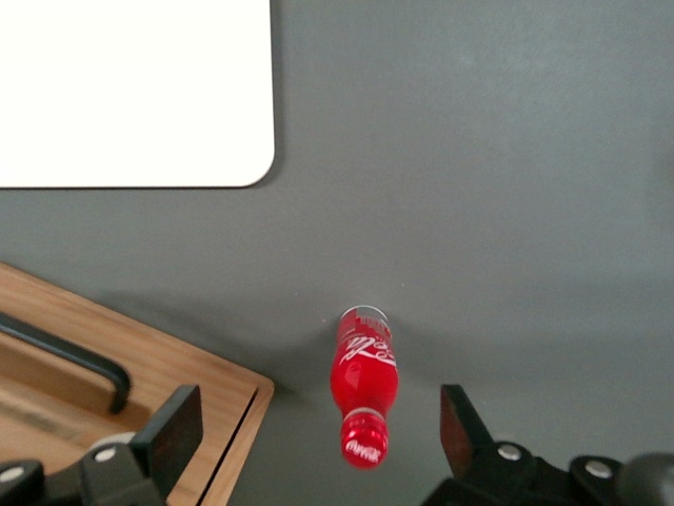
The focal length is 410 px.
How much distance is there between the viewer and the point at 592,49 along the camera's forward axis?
0.362 metres

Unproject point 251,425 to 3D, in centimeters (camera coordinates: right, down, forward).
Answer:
(-7.8, 14.7, 34.7)

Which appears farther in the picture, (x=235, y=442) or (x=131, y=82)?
(x=131, y=82)

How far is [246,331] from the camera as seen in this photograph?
0.419 meters

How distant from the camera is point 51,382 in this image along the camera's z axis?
0.948 feet

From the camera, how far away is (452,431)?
120 millimetres

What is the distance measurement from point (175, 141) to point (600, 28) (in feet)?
1.317

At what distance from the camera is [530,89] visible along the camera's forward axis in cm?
37.0

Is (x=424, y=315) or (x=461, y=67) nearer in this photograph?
(x=461, y=67)

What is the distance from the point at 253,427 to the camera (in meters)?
0.347

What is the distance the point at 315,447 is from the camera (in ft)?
1.450

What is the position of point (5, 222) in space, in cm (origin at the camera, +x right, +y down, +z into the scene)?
(-33.7, -3.1, 40.2)

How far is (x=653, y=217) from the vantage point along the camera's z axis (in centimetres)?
38.9

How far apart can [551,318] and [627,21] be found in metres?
0.280

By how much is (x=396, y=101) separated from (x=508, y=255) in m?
0.183

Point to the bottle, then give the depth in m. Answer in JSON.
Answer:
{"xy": [363, 381], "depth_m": 0.286}

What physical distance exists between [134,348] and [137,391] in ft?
0.209

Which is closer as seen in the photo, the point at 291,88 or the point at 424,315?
the point at 291,88
